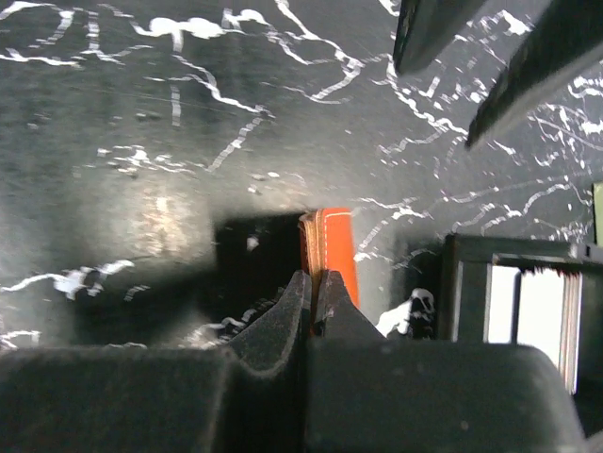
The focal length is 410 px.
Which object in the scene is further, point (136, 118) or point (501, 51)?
point (501, 51)

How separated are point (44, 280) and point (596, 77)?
483 mm

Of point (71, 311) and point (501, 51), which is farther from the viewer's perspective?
point (501, 51)

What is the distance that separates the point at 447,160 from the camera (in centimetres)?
26.6

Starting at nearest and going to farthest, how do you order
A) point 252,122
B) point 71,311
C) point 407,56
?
point 407,56 < point 71,311 < point 252,122

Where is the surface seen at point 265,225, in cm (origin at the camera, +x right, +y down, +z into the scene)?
(-1.7, -0.1, 19.9)

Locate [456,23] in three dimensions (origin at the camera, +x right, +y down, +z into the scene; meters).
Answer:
(0.053, -0.069, 0.135)

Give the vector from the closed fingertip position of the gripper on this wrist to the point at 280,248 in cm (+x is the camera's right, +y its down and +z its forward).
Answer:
(-1.6, -0.8, 5.5)

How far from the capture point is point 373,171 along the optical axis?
0.234 m

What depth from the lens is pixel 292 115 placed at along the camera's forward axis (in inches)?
8.15

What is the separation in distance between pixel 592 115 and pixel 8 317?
0.475m

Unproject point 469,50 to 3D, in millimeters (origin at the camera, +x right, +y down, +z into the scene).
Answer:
(119, -125, 279)

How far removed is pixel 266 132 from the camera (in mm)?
200

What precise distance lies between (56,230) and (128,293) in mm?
35

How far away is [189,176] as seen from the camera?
0.182 meters

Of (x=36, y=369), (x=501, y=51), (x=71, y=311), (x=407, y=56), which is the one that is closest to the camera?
(x=36, y=369)

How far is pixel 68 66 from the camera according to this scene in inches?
6.28

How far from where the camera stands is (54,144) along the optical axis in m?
0.157

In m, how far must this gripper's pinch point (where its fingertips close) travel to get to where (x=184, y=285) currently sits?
0.065

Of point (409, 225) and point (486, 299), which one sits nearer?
point (486, 299)

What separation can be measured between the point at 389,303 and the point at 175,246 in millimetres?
128

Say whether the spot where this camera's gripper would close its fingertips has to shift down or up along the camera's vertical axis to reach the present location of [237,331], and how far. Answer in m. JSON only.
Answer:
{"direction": "down", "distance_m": 0.030}

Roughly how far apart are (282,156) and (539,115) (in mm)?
250

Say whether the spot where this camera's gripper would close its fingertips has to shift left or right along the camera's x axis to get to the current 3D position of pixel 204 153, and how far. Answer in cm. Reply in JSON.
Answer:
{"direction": "left", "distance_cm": 4.8}

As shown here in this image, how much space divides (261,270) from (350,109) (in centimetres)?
10.1

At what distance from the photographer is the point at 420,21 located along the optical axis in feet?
0.415

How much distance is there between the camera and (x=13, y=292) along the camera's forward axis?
151mm
